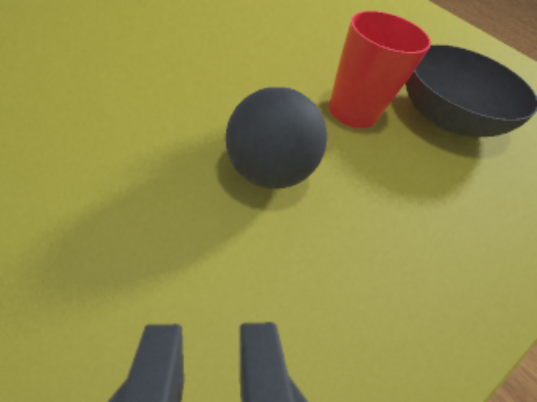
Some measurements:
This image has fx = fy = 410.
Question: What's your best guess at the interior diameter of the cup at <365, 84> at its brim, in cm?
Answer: 5.8

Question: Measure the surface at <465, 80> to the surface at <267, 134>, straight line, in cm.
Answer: 27.0

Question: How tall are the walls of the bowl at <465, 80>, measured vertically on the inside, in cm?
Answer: 3.6

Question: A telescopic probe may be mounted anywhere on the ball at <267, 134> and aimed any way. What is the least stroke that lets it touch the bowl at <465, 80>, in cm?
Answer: 11.7

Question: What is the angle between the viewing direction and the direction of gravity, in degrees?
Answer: 42

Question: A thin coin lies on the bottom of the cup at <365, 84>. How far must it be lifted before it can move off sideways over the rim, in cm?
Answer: 6.9

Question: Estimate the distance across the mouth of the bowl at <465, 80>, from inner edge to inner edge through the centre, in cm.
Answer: 10.7

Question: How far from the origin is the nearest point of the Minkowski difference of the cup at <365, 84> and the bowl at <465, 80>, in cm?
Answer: 1.3

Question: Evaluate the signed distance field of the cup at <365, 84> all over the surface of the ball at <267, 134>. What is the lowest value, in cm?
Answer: 6.1

